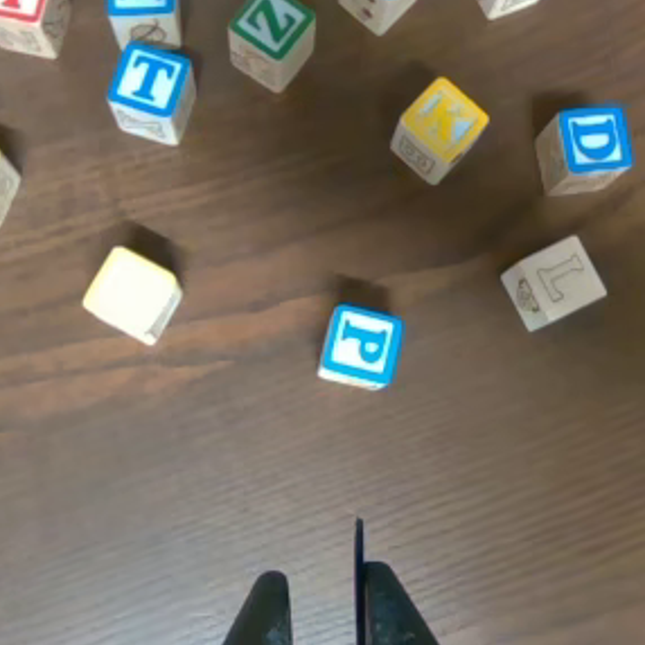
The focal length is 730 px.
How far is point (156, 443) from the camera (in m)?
0.335
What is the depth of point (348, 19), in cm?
37.0
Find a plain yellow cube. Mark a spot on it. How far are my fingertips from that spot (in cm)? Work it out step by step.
Where the fingertips would meet: at (307, 635), depth ≈ 9.5 cm
Plain yellow cube: at (131, 298), depth ≈ 31.3 cm
Ahead = object depth − fingertip depth = 31.3 − 9.5 = 21.8 cm
Right of the fingertips ≈ -7.6 cm
Down from the fingertips ≈ -6.4 cm
Total distance = √(ahead² + right² + down²) = √(21.8² + (-7.6)² + (-6.4)²) = 24.0 cm
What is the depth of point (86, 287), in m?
0.343
